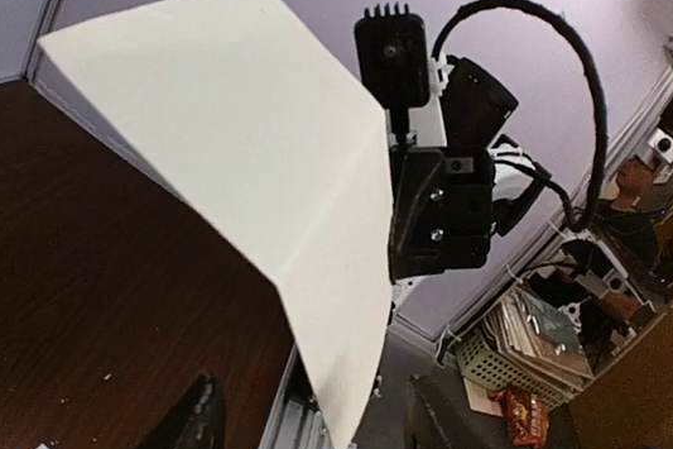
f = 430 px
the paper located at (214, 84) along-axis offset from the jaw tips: 0.04 m
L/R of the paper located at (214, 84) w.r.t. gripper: Left
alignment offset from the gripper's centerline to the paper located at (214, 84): 0.03 m to the left / 0.07 m up
